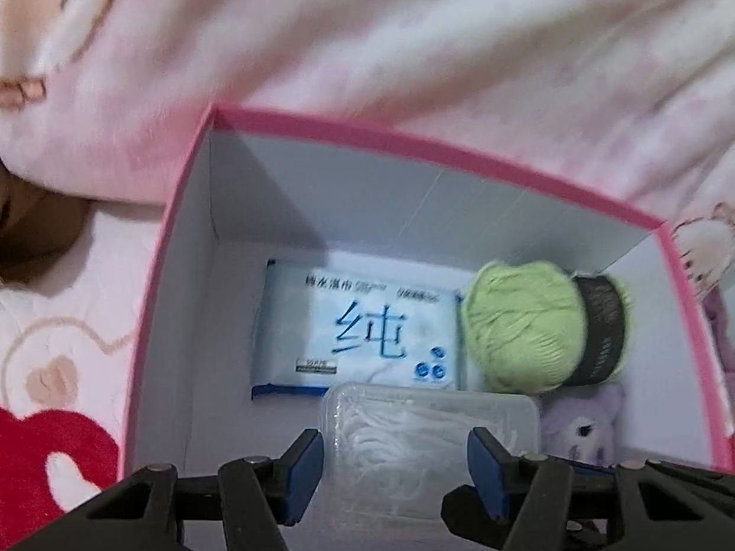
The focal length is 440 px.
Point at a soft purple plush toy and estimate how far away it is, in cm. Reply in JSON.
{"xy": [576, 424], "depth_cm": 25.2}
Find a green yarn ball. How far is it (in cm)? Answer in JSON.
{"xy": [521, 317], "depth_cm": 23.6}
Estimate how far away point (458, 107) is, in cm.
21.4
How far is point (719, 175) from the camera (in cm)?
25.0
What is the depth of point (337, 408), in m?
0.149
